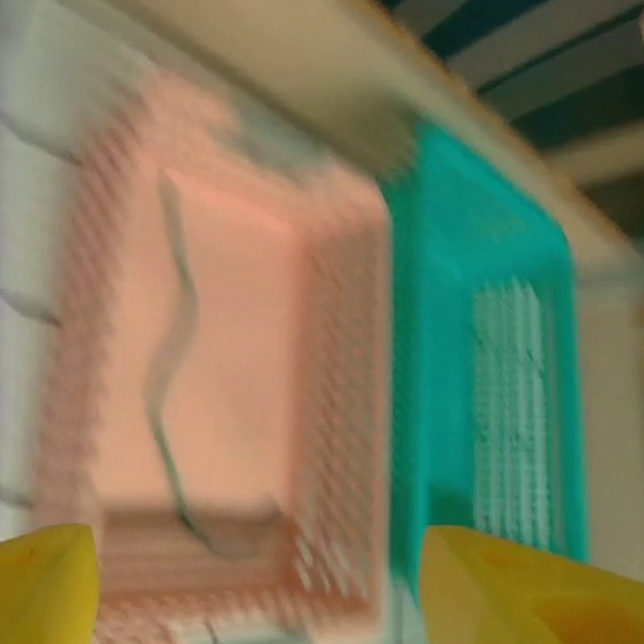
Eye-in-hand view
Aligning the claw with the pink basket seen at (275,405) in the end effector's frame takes 1.6 cm right and 18.9 cm down.
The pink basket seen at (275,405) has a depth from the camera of 46.5 cm.
